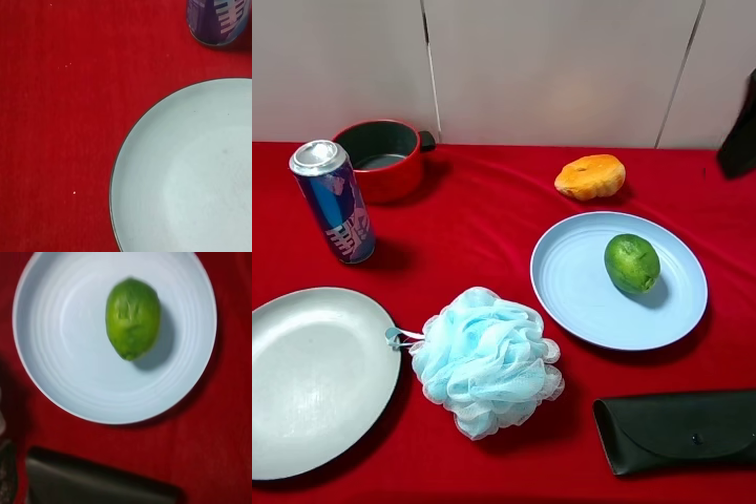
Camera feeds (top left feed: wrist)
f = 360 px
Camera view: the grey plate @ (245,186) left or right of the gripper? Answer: Right, I think.
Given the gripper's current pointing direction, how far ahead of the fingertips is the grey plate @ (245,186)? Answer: The grey plate @ (245,186): 6.9 in.
